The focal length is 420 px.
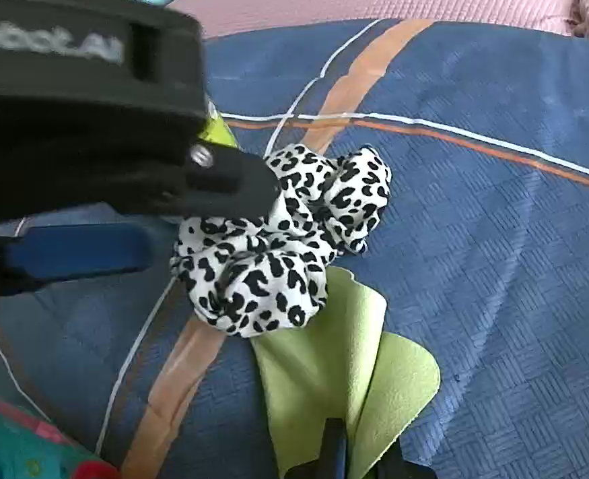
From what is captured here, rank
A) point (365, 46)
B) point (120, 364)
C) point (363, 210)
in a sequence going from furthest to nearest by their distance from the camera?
point (365, 46) → point (120, 364) → point (363, 210)

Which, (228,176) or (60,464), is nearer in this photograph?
(228,176)

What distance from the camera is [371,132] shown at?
19.6 centimetres

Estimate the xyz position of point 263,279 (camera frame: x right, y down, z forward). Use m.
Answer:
(-0.009, 0.012, 0.122)

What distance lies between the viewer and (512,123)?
171 mm

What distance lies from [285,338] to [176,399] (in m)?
0.058

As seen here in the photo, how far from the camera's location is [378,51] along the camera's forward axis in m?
0.249

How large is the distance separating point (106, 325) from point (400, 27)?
0.272m

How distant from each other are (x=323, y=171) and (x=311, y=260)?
1.28 inches

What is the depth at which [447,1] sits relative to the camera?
0.319 metres

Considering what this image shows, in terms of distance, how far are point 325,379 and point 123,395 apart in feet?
0.335

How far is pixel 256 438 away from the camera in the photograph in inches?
5.11

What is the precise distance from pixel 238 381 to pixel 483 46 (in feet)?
0.773

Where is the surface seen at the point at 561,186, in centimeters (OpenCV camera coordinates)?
(10.6, -2.6, 14.2)

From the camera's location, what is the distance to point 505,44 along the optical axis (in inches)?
8.57

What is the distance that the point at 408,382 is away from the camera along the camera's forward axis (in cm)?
10.3

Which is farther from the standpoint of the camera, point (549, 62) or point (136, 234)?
point (549, 62)

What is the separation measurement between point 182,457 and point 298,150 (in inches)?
4.78

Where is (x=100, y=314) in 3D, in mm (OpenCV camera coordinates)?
(-104, 35, 200)

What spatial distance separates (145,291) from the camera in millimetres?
195

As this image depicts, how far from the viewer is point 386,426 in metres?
0.097

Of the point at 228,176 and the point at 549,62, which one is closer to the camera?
the point at 228,176

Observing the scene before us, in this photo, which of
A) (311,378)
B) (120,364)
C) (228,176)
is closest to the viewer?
(228,176)
